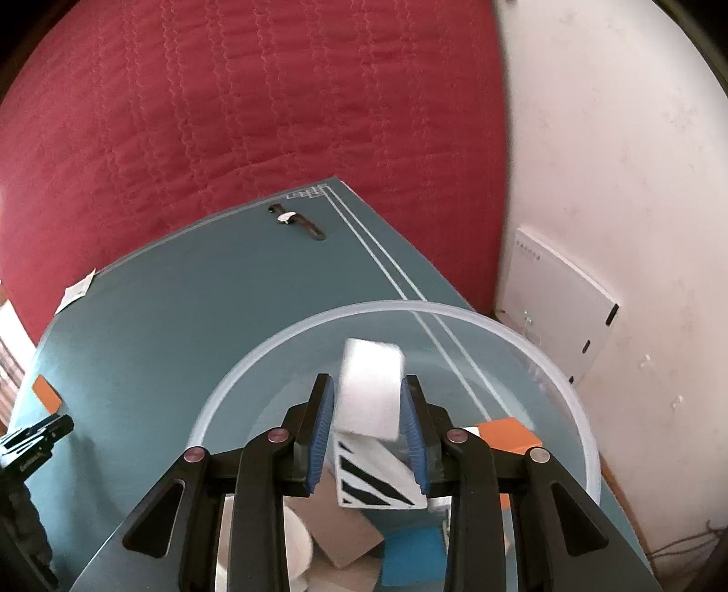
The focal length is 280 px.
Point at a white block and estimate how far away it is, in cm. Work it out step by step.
Position in the image: (371, 391)
Edges: (365, 436), (378, 342)
Size in the image = √((378 - 365)² + (436 - 342)²) = 95 px
Actual size ≈ 4.1 cm
Depth = focal length × actual size / size in the image = 280 × 4.1 / 95 = 12.1 cm
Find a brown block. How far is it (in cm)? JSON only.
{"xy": [341, 533], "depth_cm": 9.6}
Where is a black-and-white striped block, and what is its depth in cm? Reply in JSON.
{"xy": [373, 477], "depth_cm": 10.4}
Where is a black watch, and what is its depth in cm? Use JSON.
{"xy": [298, 223], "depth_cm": 39.9}
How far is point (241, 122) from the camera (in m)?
0.44
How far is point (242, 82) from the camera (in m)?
0.38
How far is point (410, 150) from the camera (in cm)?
57.6
